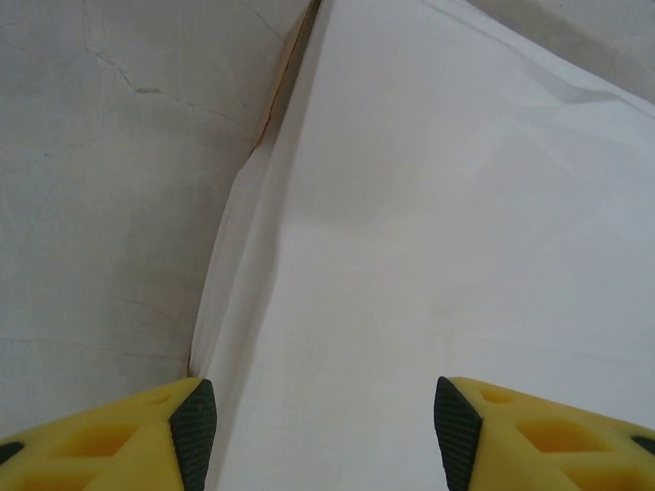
- Let me know whether the spot at [60, 217] is farther from the camera than 300 mm. True or false?
- False
- In the actual world, the spot at [485, 326] is how far from the spot at [561, 206]?
- Roughly 55 mm
- Need depth of the spot at [485, 326] from the camera.
- Roughly 148 mm
- Could you work out the distance between the spot at [347, 61] and the spot at [369, 201]?
- Roughly 43 mm
- closest to cam between the spot at [530, 255] and the spot at [347, 61]?
- The spot at [347, 61]
- For the spot at [176, 15] and the spot at [369, 201], whose distance to the camera is larger?
- The spot at [176, 15]
